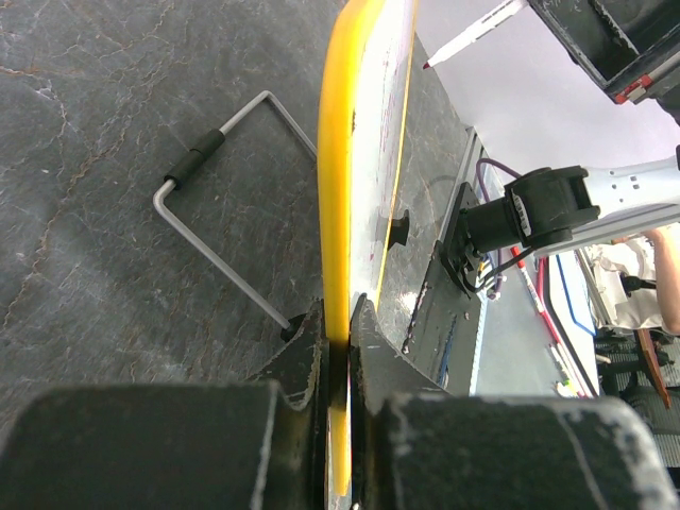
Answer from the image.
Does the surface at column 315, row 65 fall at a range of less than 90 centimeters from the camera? yes
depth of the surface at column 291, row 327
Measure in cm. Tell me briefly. Somewhere near 26.1 centimeters.
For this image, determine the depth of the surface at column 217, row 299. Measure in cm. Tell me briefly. 22.9 centimeters.
